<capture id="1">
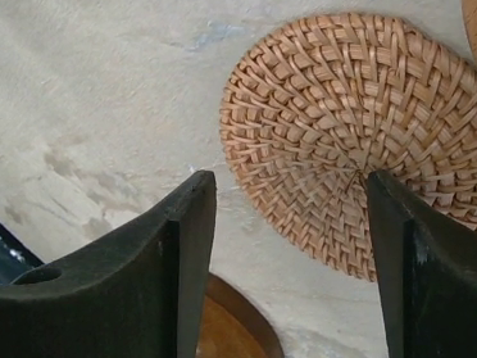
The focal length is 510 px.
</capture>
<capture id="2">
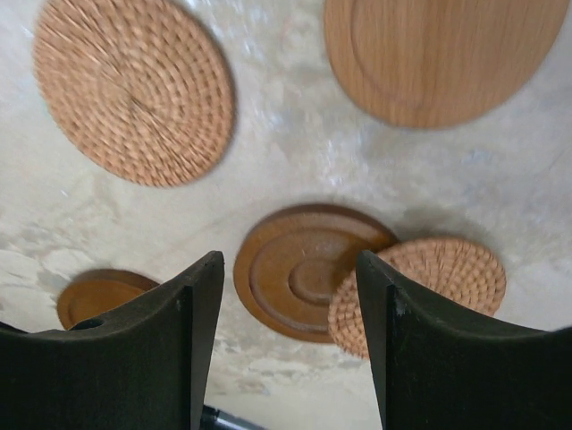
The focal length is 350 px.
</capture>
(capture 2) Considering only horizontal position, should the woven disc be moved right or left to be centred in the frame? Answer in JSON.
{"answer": "right"}
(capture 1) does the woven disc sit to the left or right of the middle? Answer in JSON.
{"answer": "right"}
